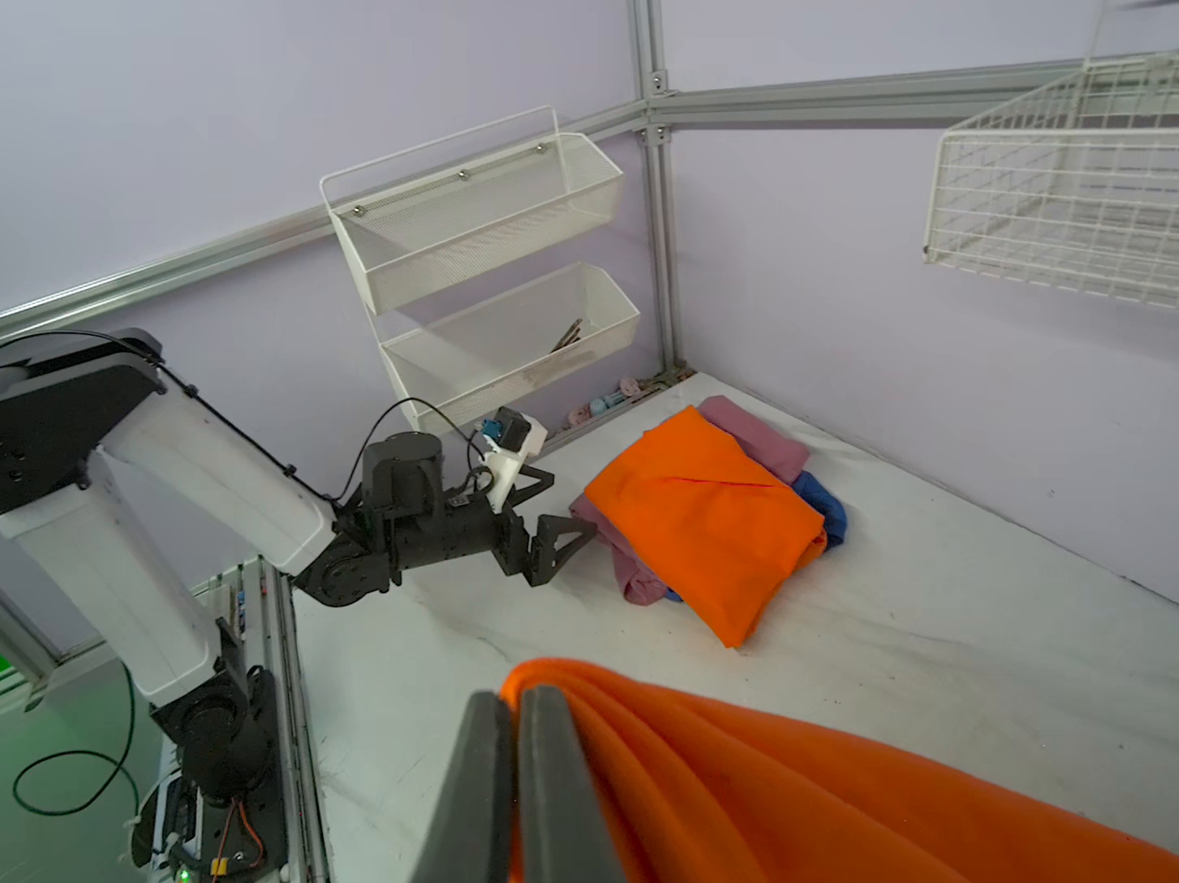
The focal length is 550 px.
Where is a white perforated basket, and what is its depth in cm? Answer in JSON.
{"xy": [473, 361], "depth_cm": 78.4}
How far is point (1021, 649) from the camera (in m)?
0.460
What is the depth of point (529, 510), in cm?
74.7
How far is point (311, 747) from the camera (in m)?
0.547
